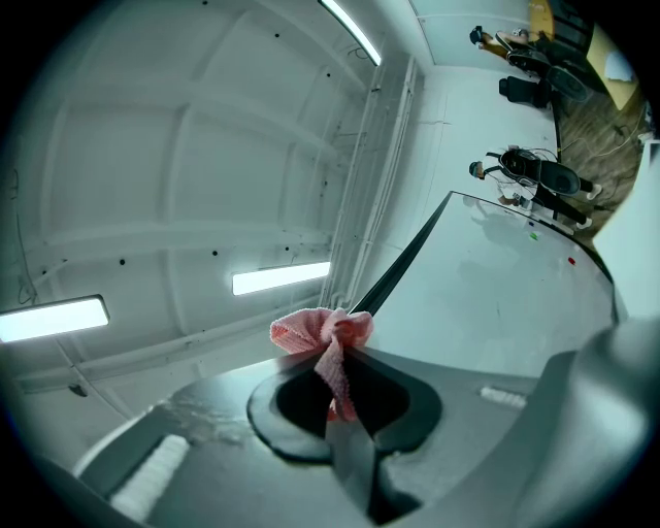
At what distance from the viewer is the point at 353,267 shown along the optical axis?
9.827 feet

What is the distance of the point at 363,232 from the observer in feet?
9.016

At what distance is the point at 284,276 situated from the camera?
1.479m

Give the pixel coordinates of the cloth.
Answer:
(322, 335)

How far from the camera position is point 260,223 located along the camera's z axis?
200.3 centimetres

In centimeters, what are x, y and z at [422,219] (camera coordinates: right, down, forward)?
(146.8, -79.4, 233.9)

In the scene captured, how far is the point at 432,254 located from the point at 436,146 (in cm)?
309.5

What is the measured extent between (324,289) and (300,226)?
1.205m

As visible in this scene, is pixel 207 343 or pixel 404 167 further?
pixel 404 167

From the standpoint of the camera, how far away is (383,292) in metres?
0.174

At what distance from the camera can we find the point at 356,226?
277.0 centimetres

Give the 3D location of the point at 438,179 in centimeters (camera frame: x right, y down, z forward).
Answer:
(170.8, -142.1, 207.2)

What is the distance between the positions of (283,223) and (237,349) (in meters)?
2.110

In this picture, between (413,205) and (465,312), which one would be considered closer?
(465,312)

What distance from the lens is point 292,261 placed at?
8.554ft

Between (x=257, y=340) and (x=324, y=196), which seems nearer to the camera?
(x=257, y=340)

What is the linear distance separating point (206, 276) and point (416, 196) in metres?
3.316

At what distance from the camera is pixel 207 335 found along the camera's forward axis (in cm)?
159.4
